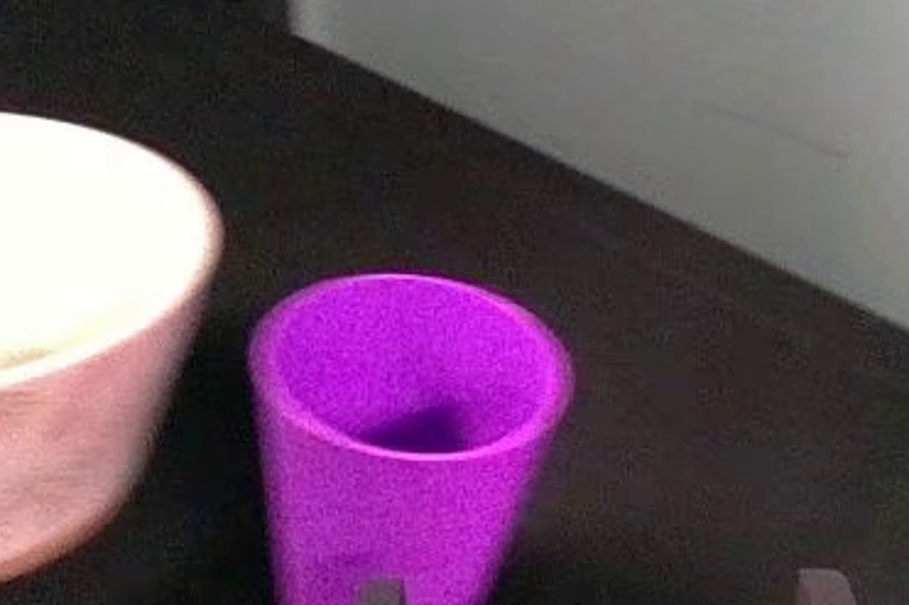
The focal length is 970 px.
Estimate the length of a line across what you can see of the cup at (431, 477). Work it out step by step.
Physical span ≈ 5.8 cm
Opposite edges: (265, 477), (532, 477)
Span in the image = 532 − 265 = 267 px
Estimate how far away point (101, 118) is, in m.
0.462
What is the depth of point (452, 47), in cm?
90.7
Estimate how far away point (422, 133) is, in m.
0.491
